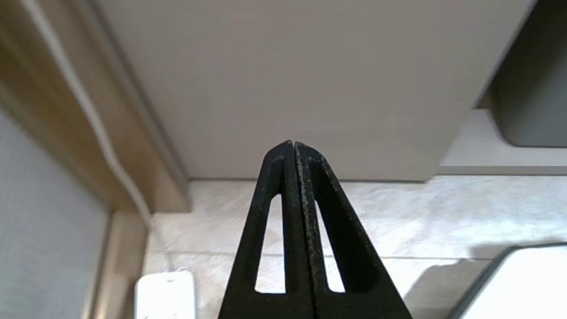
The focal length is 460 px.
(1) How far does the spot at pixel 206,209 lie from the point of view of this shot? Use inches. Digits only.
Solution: 33.2
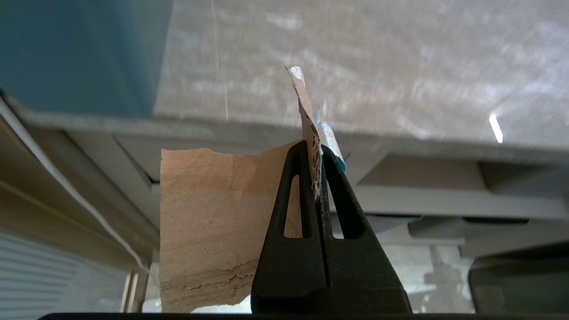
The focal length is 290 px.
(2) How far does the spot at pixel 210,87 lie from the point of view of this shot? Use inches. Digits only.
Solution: 9.7
